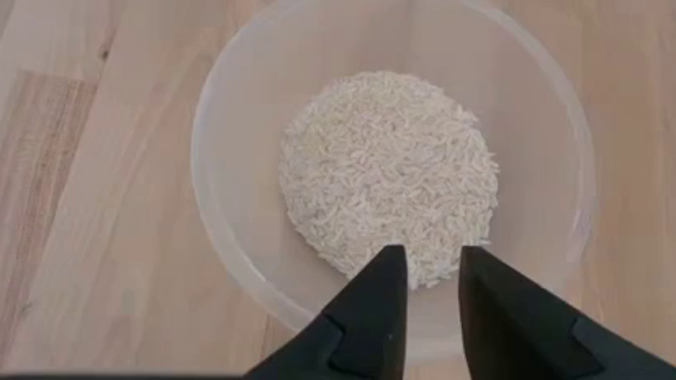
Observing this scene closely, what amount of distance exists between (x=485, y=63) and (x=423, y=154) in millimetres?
51

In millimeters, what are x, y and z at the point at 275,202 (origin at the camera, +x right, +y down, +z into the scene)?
(-26, 5, 227)

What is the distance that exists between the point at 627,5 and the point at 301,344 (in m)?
0.310

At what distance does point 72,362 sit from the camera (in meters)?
0.211

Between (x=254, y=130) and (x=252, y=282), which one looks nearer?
(x=252, y=282)

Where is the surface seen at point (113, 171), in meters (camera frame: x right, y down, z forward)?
(-0.096, -0.008, 0.236)

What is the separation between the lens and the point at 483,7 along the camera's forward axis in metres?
0.225

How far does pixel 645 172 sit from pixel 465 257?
0.689 feet

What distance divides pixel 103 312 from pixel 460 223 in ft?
0.495

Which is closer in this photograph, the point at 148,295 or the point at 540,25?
the point at 148,295

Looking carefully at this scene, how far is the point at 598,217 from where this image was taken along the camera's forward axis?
0.251 m

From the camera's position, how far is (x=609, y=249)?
246mm

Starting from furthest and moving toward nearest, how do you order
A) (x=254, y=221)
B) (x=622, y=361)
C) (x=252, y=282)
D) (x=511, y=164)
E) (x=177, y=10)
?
(x=177, y=10) > (x=511, y=164) > (x=254, y=221) > (x=252, y=282) > (x=622, y=361)

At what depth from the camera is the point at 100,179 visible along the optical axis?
23.5cm

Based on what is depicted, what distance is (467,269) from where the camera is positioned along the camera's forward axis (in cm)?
9.7

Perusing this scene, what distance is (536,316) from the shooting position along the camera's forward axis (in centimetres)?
7.2

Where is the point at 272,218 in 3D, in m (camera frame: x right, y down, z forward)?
(-0.027, 0.012, 0.223)

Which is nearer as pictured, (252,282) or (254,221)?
(252,282)

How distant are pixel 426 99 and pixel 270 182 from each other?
0.083 m

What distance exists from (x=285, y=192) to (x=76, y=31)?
0.127m

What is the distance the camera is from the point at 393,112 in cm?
24.4

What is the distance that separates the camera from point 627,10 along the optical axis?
11.44 inches

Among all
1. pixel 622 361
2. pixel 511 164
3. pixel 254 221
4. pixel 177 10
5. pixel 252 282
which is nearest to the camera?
pixel 622 361
